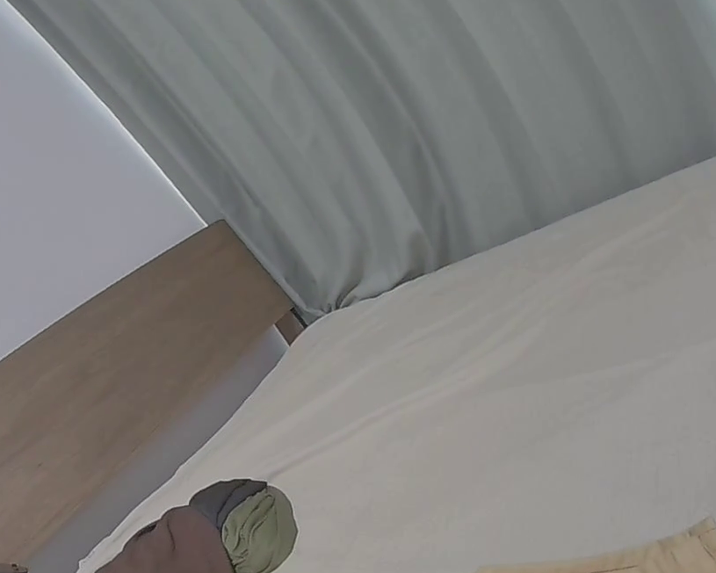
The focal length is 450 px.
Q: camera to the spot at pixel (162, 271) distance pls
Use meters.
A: 1.28 m from the camera.
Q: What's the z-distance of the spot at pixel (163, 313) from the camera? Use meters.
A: Close to 1.21 m.
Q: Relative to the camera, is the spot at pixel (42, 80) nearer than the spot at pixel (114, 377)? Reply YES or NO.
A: NO
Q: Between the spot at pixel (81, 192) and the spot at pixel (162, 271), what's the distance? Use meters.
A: I get 0.37 m.
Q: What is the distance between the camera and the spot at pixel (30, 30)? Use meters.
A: Around 1.37 m.
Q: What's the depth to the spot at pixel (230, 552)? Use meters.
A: The spot at pixel (230, 552) sits about 0.51 m away.
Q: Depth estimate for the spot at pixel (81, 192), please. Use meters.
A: The depth is 1.24 m.
